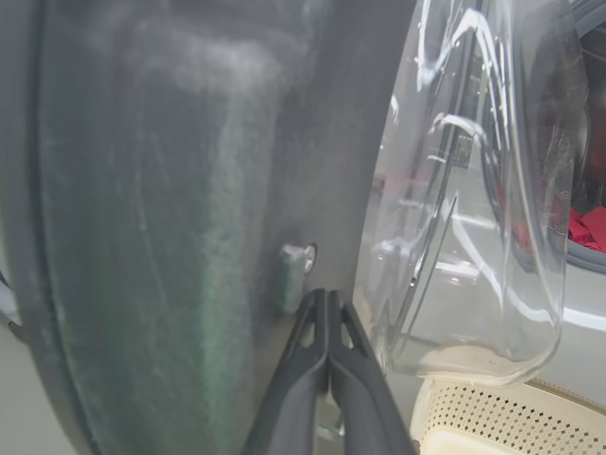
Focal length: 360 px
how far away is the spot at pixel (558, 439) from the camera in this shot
The camera is 44.8 cm from the spot at pixel (558, 439).
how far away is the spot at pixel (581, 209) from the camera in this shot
The camera is 43.1 cm from the spot at pixel (581, 209).
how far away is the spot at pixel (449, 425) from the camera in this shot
The camera is 51.5 cm from the spot at pixel (449, 425).
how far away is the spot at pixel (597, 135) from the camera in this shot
The camera is 39.9 cm from the spot at pixel (597, 135).
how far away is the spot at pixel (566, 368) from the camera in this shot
The camera is 46.8 cm from the spot at pixel (566, 368).
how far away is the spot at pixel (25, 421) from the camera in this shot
The camera is 54.7 cm from the spot at pixel (25, 421).
